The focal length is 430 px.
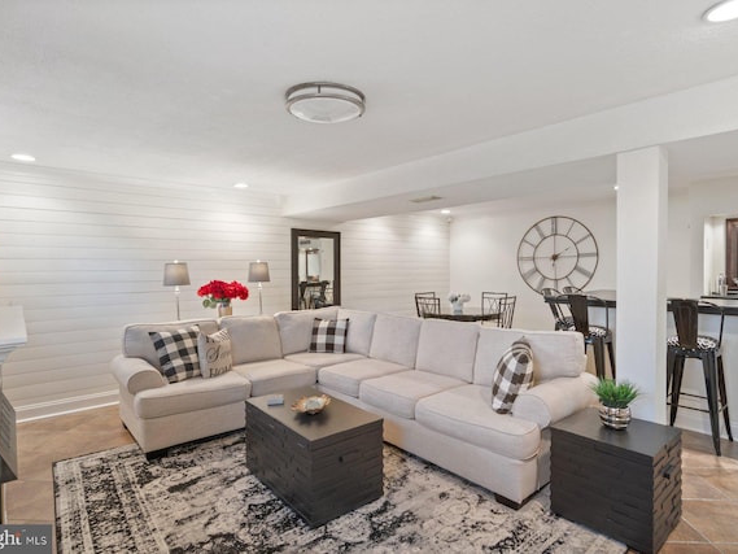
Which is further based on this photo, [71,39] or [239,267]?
[239,267]

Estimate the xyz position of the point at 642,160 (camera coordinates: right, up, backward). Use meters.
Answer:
(1.77, 0.76, -2.72)

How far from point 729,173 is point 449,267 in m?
5.07

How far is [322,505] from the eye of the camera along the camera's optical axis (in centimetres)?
242

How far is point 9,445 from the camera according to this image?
124 centimetres

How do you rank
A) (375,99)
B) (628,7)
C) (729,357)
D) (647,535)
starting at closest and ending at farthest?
(628,7) < (647,535) < (375,99) < (729,357)

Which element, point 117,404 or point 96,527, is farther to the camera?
point 117,404

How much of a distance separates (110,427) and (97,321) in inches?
49.5

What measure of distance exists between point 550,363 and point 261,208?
4.31m

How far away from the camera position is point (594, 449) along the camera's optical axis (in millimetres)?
2261

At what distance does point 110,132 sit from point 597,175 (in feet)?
12.8

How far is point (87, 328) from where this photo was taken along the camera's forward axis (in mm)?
4653

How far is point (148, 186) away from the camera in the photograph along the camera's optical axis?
5034 millimetres

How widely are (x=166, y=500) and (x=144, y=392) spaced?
964mm

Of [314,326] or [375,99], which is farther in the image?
[314,326]

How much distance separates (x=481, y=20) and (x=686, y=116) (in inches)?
62.6

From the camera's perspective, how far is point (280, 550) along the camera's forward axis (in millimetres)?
2223

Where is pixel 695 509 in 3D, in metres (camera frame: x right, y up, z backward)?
(1.94, -1.38, -2.49)

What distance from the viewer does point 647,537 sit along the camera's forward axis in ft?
6.86

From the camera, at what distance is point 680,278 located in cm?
585

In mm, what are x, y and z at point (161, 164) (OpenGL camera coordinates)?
(-2068, 1127, -4297)

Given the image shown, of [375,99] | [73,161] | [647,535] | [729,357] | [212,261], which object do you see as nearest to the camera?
[647,535]

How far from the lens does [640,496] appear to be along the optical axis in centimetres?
211
